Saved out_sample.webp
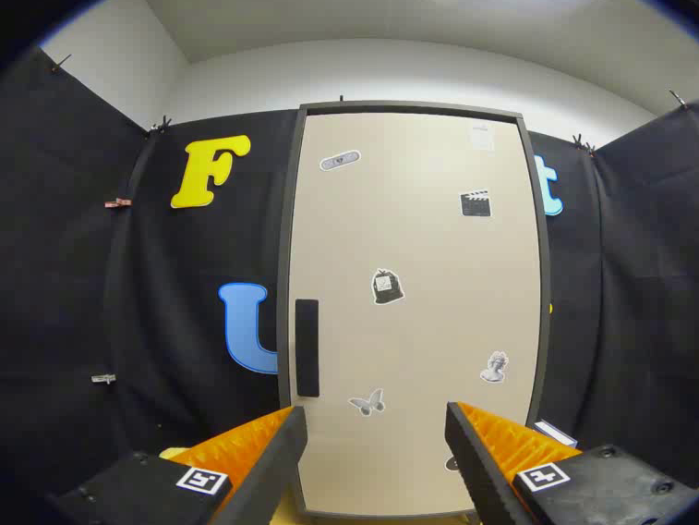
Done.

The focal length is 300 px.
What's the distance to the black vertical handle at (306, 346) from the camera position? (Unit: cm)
38.1 centimeters
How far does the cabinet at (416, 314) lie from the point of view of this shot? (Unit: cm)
38.2 centimeters
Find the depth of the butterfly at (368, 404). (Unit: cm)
36.9 centimeters
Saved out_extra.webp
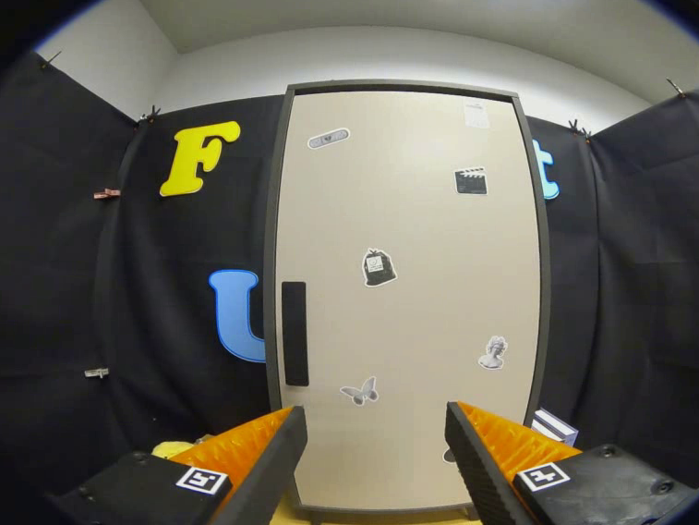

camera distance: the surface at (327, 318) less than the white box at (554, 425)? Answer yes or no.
yes
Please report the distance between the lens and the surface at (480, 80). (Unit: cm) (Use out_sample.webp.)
105.3 centimeters
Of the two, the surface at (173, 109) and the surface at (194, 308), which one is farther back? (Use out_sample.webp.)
the surface at (173, 109)
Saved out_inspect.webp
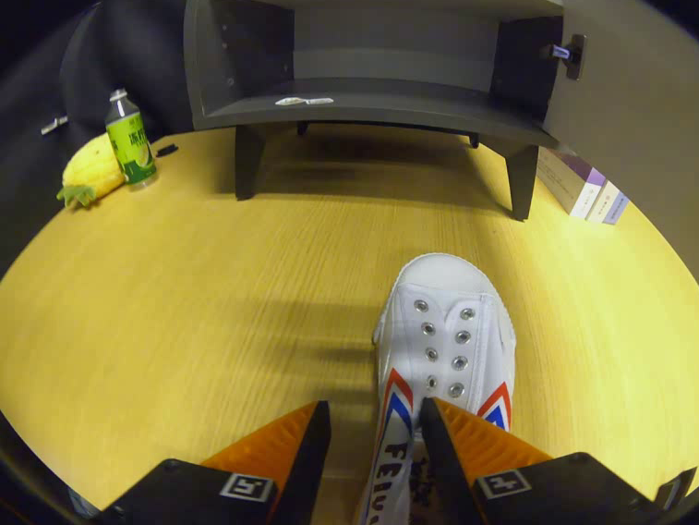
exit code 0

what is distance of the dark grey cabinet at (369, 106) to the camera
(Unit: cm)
23.5 centimeters
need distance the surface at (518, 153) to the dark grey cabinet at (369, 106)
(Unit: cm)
16.7 centimeters
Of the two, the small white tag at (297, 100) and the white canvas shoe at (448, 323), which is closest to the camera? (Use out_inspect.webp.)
the white canvas shoe
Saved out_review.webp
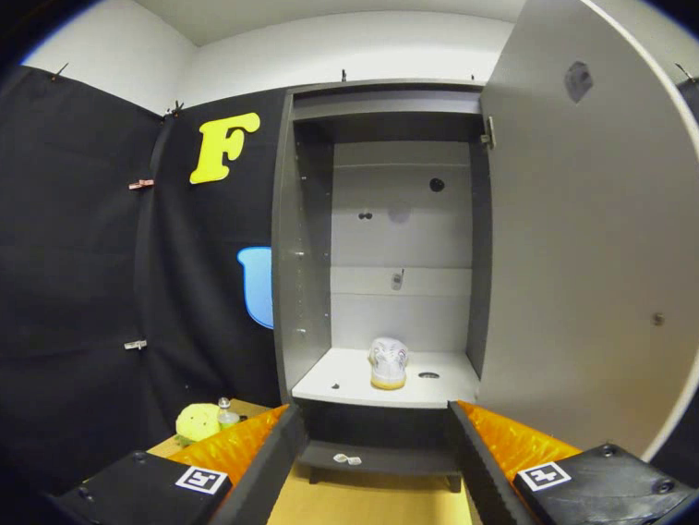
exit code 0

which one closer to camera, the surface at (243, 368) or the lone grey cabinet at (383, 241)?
the lone grey cabinet at (383, 241)
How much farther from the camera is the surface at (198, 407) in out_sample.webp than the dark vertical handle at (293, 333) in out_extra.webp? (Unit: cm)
46.9 centimeters
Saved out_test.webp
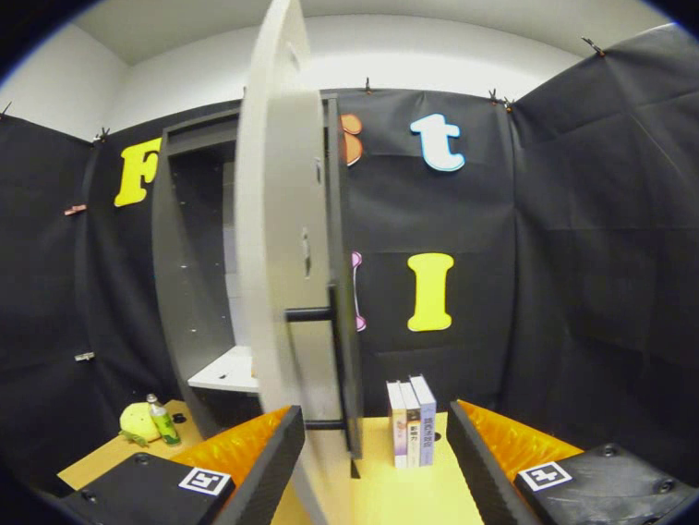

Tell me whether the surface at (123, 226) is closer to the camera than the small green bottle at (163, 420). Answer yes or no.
no
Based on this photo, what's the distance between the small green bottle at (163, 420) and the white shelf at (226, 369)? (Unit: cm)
38.0 centimeters
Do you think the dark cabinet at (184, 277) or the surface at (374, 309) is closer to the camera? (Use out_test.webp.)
the dark cabinet at (184, 277)
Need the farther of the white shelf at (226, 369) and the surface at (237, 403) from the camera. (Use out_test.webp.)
the surface at (237, 403)
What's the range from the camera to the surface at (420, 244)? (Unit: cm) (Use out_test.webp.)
101.0 centimeters
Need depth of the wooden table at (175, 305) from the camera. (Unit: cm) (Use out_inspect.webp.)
25.2 centimeters
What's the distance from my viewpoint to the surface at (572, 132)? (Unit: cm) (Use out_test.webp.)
65.4 centimeters
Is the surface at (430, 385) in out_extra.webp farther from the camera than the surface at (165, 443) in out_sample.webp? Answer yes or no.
no
